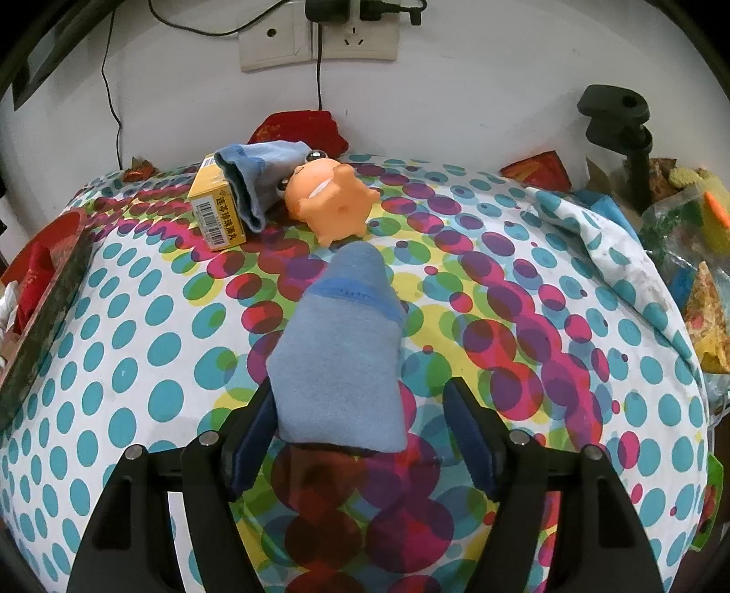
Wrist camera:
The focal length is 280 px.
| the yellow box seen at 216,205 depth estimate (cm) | 15.7 |
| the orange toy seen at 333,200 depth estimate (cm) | 15.3 |
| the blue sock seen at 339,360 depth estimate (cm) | 9.1 |
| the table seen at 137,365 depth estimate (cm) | 12.5 |
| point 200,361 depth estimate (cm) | 13.0 |
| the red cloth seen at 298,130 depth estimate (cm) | 22.7 |
